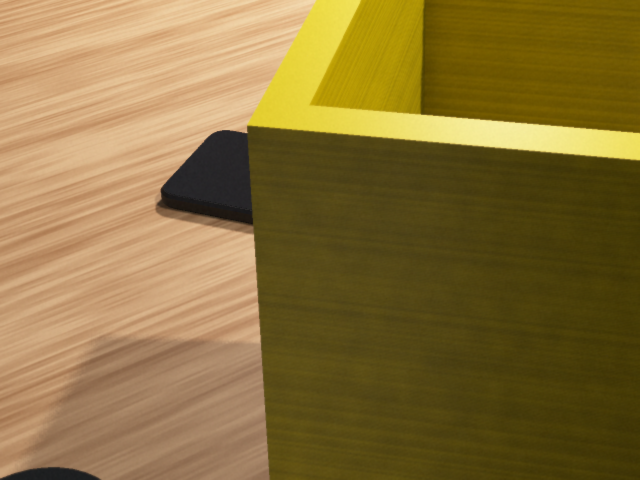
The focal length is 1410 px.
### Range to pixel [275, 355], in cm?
~36.9 cm

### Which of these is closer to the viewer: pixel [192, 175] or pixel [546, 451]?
pixel [546, 451]

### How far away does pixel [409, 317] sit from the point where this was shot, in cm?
~35.2 cm

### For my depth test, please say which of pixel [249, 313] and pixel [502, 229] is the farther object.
pixel [249, 313]

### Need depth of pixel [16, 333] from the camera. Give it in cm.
~63.2 cm

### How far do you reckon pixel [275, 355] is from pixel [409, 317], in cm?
~3.9 cm

